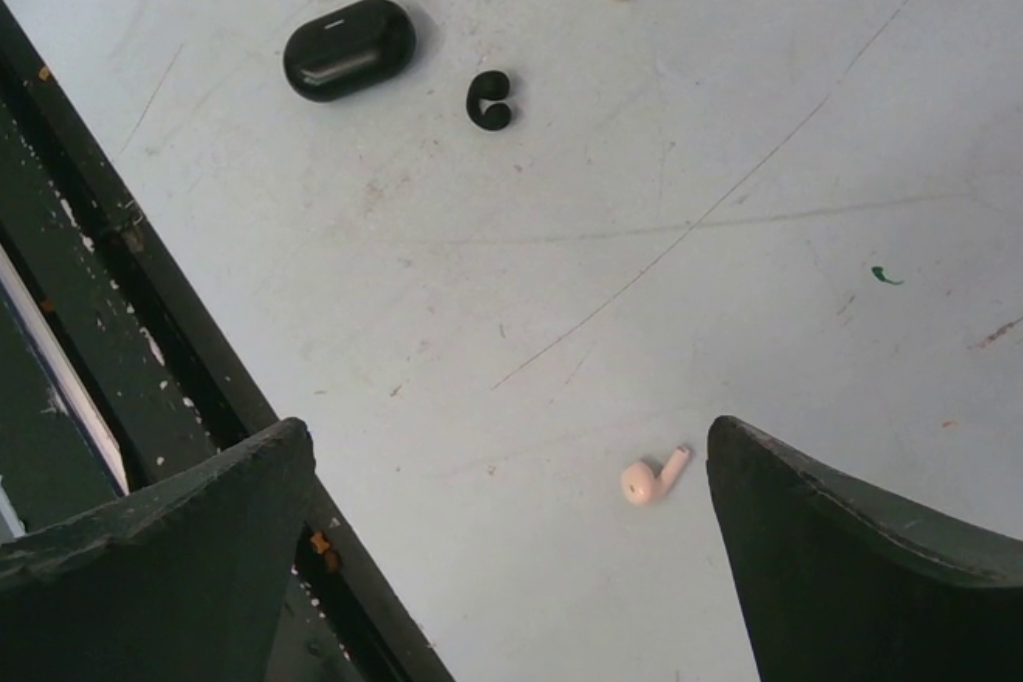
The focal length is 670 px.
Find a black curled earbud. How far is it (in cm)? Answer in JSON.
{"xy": [492, 86], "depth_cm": 30.5}
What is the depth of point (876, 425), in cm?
26.5
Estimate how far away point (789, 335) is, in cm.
27.6
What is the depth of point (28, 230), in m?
0.374
